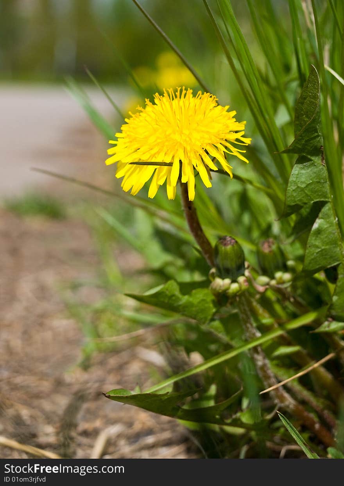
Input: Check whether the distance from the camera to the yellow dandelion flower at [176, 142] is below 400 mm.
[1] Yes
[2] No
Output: 1
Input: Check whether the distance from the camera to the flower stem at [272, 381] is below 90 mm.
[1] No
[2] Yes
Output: 1
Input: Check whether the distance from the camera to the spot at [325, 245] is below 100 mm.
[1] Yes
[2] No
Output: 2
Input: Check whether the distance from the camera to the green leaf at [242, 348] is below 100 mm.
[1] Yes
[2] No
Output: 2
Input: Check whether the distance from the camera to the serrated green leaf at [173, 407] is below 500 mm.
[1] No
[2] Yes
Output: 2
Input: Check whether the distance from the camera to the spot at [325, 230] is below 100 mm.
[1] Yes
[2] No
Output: 2
